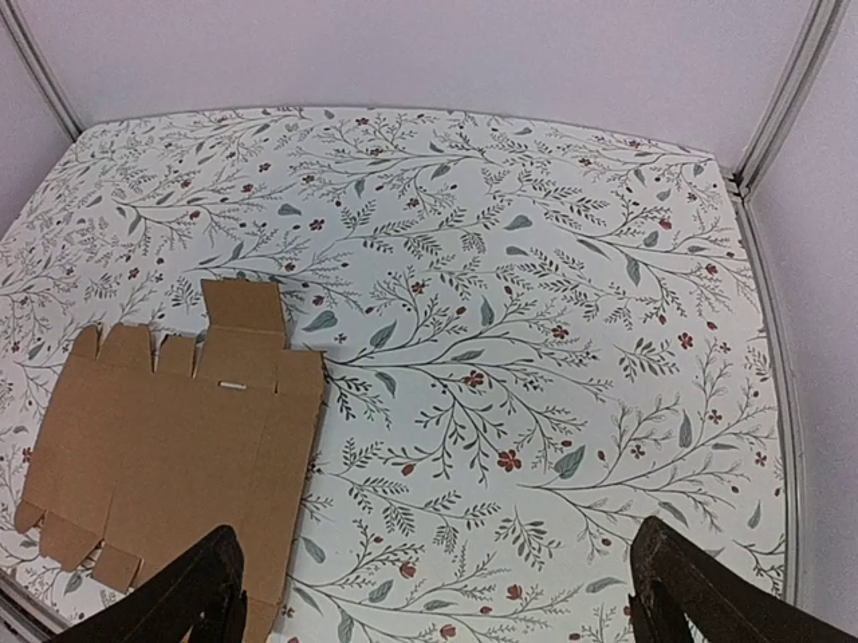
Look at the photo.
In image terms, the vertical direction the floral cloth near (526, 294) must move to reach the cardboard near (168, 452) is down.
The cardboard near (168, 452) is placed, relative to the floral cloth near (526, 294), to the left in this shot.
